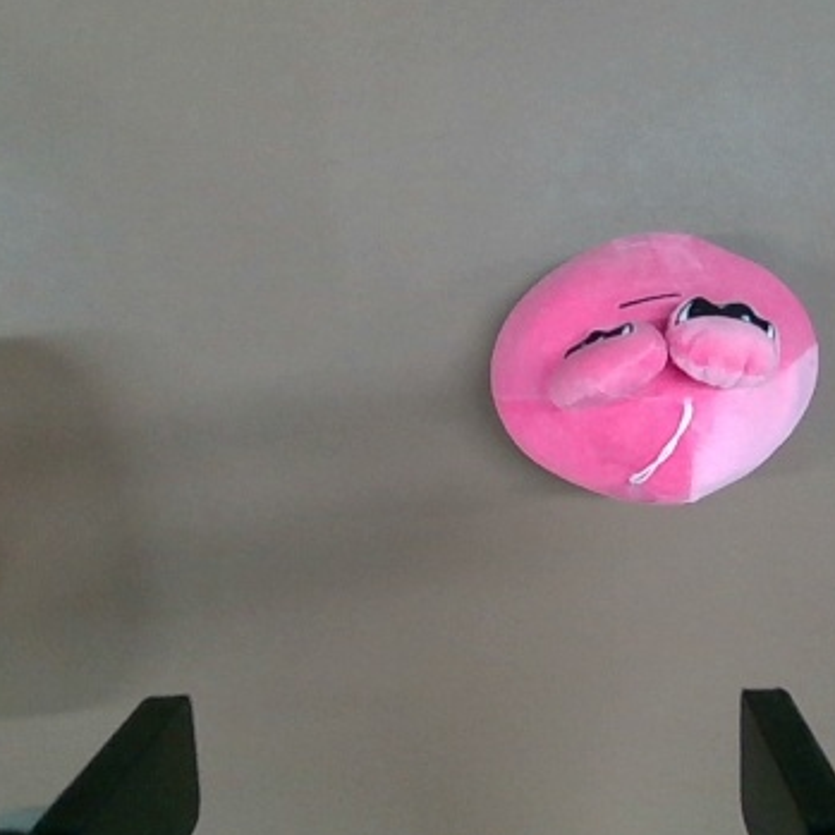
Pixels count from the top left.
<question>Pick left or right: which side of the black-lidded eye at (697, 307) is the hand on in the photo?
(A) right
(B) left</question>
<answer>(B)</answer>
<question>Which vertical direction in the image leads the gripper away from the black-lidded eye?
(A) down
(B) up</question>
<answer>(A)</answer>
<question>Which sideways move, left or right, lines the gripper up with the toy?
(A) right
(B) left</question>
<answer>(A)</answer>
